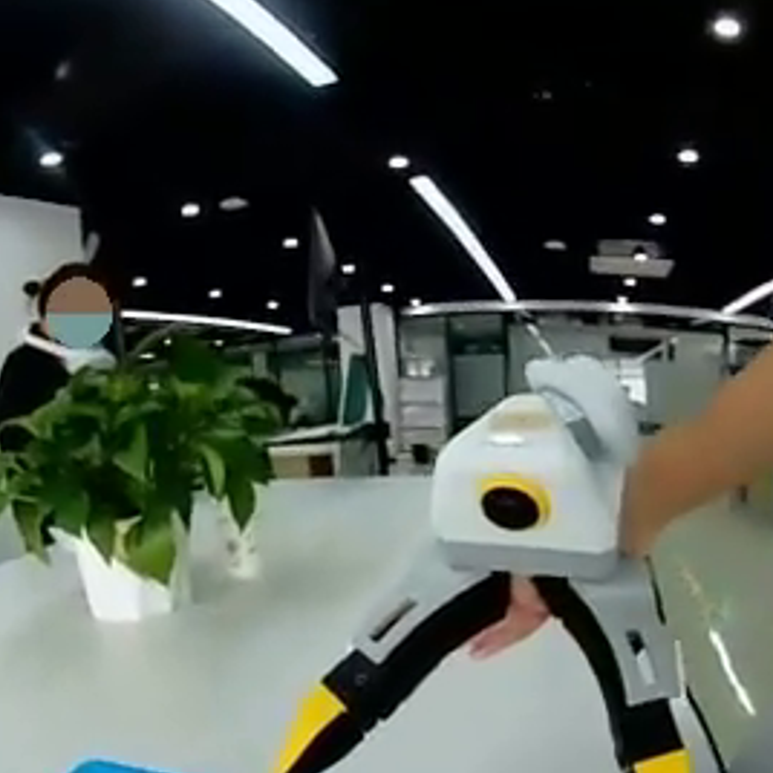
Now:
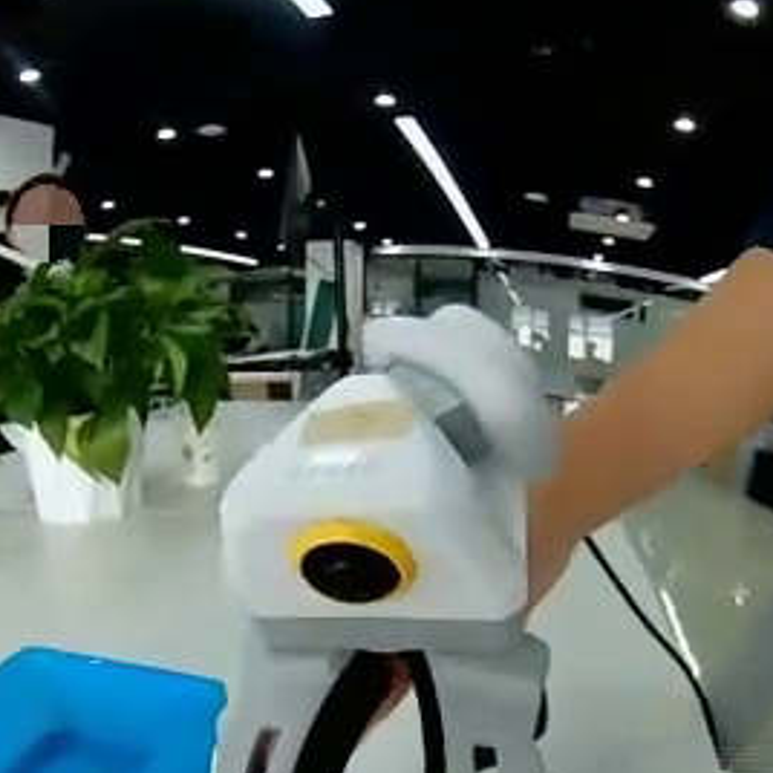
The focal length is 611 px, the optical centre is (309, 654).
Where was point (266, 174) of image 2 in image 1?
[291, 243]
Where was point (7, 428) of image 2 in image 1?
[56, 532]
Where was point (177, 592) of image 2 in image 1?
[227, 692]
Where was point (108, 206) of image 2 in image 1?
[139, 283]
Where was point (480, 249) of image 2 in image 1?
[506, 302]
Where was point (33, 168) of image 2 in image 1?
[62, 254]
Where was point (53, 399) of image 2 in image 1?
[99, 503]
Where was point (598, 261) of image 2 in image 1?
[622, 302]
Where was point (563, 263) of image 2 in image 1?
[589, 309]
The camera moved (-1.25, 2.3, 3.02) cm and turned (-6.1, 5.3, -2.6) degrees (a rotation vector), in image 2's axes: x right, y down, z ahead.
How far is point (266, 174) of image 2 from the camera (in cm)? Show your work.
Same point in image 1: (291, 243)
Lens distortion: too large to triangulate
Depth ≈ 382.2 cm
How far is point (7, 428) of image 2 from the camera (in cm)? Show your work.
Same point in image 1: (56, 532)
Lens distortion: too large to triangulate
Depth ≈ 60.3 cm
